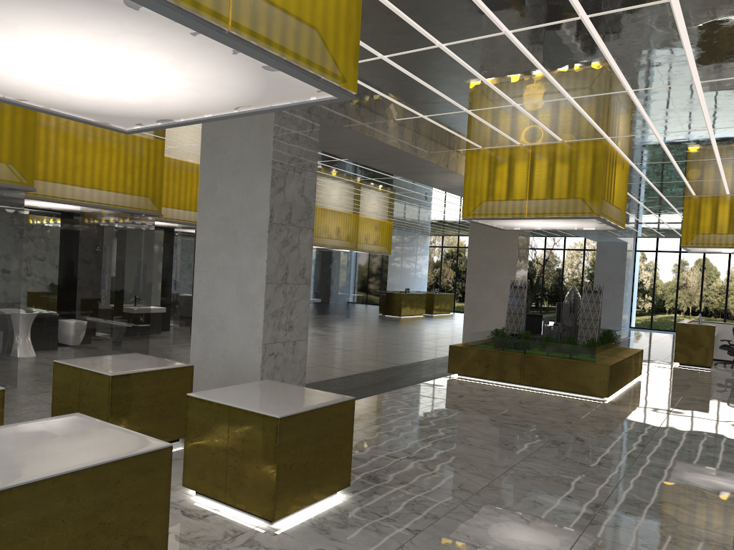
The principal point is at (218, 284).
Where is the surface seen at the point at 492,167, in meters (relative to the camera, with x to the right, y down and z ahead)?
(6.83, -2.90, 15.21)

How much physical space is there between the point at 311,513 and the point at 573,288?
594 inches

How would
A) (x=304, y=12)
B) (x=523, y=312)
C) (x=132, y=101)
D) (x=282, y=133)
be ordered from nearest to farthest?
(x=304, y=12) < (x=132, y=101) < (x=282, y=133) < (x=523, y=312)

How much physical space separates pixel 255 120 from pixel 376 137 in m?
3.56

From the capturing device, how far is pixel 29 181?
1180cm

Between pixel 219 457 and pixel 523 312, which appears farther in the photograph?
pixel 523 312

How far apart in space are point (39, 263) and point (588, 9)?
13297mm

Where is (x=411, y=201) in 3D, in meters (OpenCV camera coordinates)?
(8.52, -3.65, 27.00)

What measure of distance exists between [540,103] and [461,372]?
292 inches

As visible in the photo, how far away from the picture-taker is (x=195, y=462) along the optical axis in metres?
6.78

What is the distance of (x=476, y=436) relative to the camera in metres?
10.2

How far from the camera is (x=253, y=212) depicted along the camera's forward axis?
10179mm

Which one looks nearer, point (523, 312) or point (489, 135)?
point (489, 135)

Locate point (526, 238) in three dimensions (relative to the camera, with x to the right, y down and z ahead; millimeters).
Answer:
(10588, -1563, 21009)

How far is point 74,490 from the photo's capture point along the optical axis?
423cm

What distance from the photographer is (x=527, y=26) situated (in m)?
7.88

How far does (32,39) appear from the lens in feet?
14.3

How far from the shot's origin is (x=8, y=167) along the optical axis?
11.5 m

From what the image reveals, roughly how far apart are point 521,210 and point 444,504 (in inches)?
395

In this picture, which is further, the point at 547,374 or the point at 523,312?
the point at 523,312

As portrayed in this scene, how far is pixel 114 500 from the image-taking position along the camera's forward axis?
451 centimetres

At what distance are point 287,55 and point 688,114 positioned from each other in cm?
1079

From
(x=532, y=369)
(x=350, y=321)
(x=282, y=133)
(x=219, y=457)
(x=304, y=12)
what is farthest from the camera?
(x=350, y=321)
